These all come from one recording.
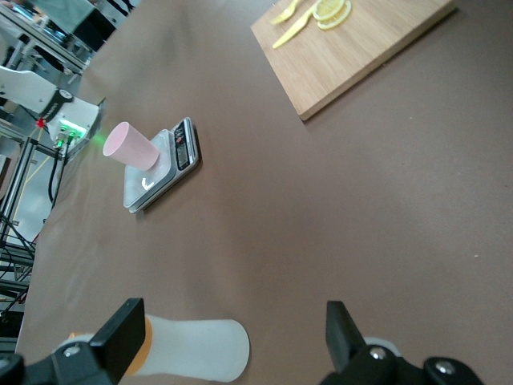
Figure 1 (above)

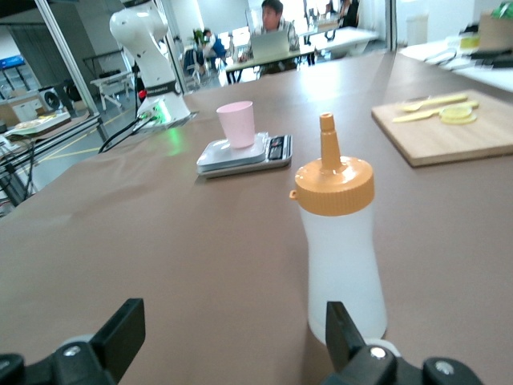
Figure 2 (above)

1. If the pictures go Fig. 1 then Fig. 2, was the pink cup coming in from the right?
no
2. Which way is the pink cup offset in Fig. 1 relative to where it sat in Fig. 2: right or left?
left
